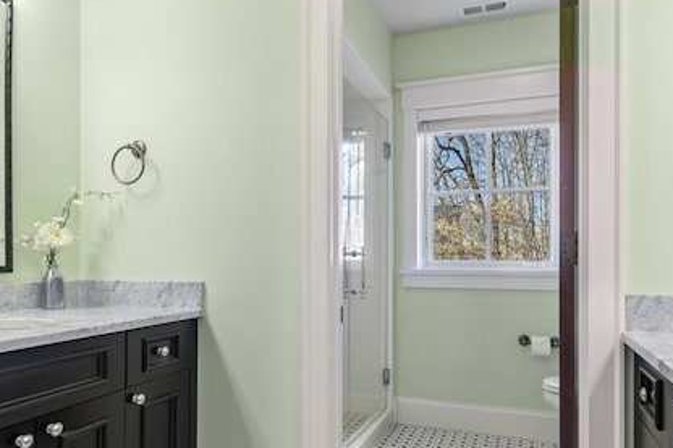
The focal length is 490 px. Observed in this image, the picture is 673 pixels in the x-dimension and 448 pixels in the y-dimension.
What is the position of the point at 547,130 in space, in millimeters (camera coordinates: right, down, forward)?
(1280, -562, 2915)

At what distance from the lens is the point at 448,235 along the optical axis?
313cm

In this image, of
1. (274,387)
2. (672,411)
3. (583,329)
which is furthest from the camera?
(274,387)

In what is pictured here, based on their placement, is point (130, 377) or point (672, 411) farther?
point (130, 377)

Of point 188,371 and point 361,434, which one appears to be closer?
point 188,371

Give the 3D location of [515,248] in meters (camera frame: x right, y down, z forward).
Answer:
(1.12, 0.16, 2.98)

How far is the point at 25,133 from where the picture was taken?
1.80 metres

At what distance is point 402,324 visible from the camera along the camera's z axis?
3.05 m

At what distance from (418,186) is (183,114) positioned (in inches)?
66.1

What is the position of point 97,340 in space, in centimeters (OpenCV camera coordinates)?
(-65, 32, 136)

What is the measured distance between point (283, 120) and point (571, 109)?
90cm

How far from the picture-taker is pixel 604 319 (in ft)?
4.18

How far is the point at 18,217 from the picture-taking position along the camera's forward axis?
176cm

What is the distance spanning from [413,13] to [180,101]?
65.2 inches

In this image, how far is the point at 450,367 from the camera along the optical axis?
9.56 ft

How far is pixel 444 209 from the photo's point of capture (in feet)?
10.3

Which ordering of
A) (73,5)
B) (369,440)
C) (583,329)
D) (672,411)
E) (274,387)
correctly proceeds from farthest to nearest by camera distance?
(369,440) → (73,5) → (274,387) → (583,329) → (672,411)

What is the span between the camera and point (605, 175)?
1.29m

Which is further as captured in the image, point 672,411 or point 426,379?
point 426,379

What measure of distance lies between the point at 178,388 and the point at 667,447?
55.2 inches

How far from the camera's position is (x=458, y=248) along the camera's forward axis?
3100 mm

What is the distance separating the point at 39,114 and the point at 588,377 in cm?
202

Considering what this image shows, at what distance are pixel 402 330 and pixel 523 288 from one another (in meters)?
0.79
